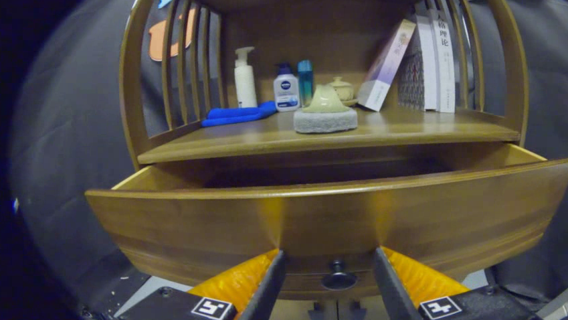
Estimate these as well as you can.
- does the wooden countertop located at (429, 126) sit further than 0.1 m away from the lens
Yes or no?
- Yes.
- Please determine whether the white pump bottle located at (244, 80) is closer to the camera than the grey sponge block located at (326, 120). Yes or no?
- No.
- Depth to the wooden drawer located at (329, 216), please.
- 0.123 m.
